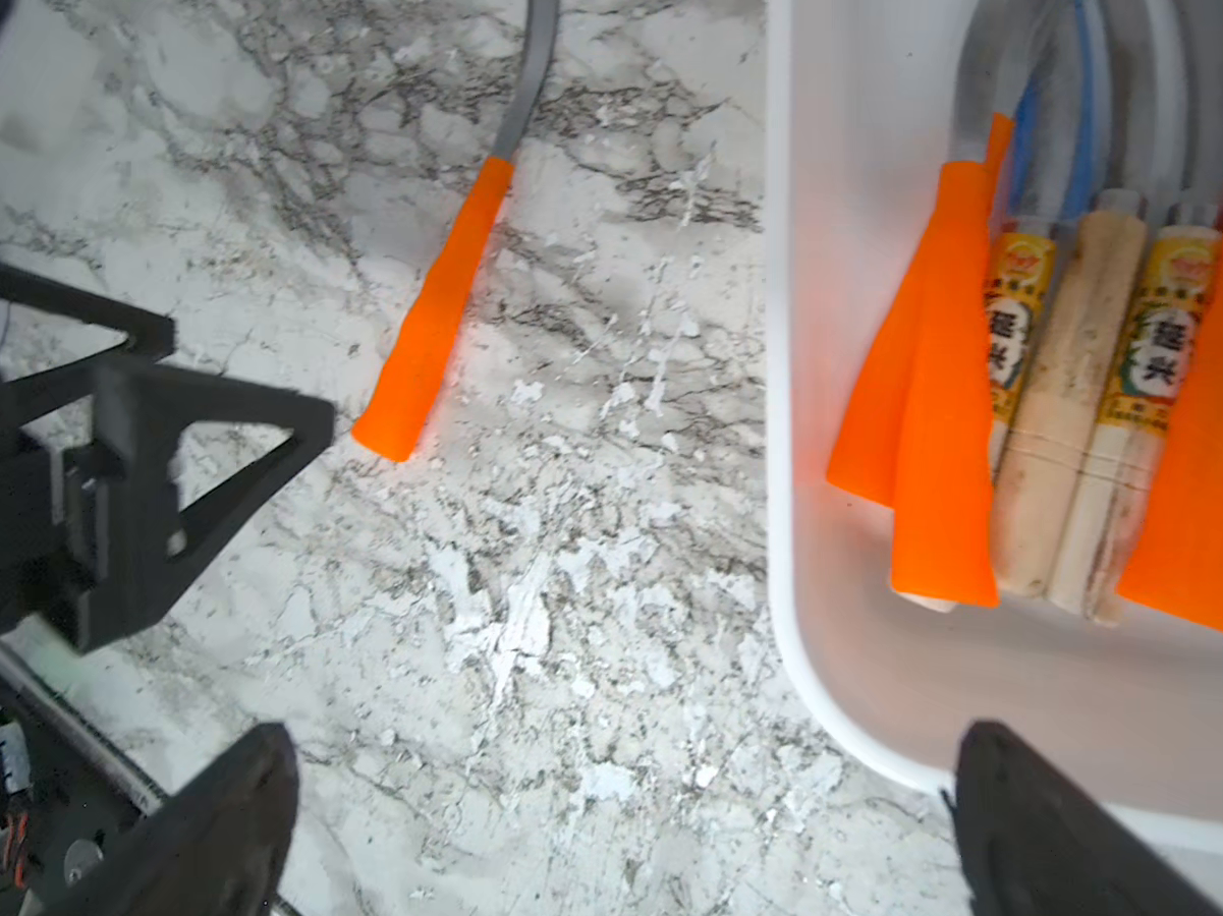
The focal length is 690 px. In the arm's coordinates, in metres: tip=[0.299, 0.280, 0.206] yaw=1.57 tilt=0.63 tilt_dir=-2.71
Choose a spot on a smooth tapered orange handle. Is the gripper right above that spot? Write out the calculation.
Smooth tapered orange handle: pixel (389, 428)
Where the gripper would land: (750, 557)
Gap right in the image: about -0.166 m
Gap up in the image: about 0.049 m
Image right, in the arm's axes = (cos(yaw), sin(yaw)) = (cos(1.57), sin(1.57)) = (0.001, 1.000)
Image up, in the arm's axes = (-sin(yaw), cos(yaw)) = (-1.000, 0.001)
Move = gap right * image right + gap up * image up = -0.166 * (0.001, 1.000) + 0.049 * (-1.000, 0.001) = (-0.049, -0.166) m
Target = tip + move = (0.299, 0.280) + (-0.049, -0.166) = (0.250, 0.114) m
Distance to move = sqrt((-0.049)^2 + (-0.166)^2) = 0.173 m
Lined up (within 0.02 m)? 0.173 >= 0.02, so no
